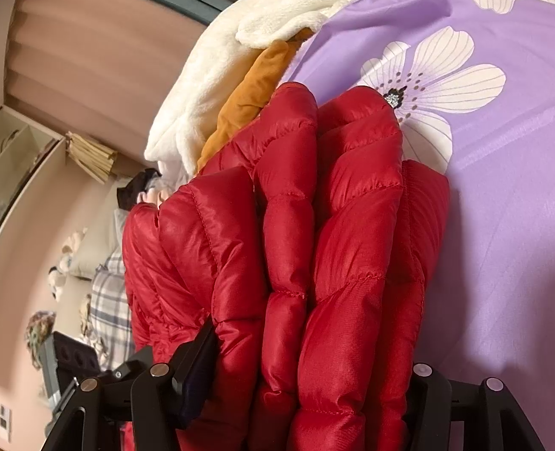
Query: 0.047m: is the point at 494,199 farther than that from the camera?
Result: Yes
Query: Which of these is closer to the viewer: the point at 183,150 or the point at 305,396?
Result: The closer one is the point at 305,396.
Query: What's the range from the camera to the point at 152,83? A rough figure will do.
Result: 1.21m.
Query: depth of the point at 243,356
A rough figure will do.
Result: Its depth is about 0.09m.
